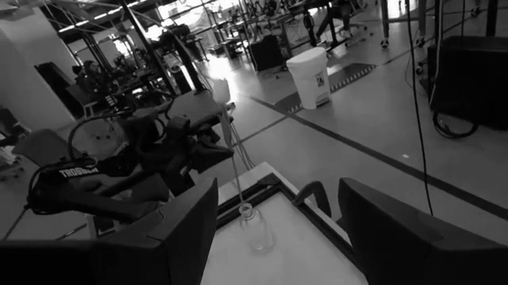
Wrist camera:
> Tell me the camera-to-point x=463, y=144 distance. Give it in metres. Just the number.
1.78
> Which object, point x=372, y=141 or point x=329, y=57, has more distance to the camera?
point x=329, y=57
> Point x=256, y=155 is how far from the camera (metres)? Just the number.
2.54
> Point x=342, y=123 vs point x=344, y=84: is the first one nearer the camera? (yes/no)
yes
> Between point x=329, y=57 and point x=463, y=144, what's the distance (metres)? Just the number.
2.86
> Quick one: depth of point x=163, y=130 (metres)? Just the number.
0.53
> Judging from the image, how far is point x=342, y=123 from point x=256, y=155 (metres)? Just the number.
0.90
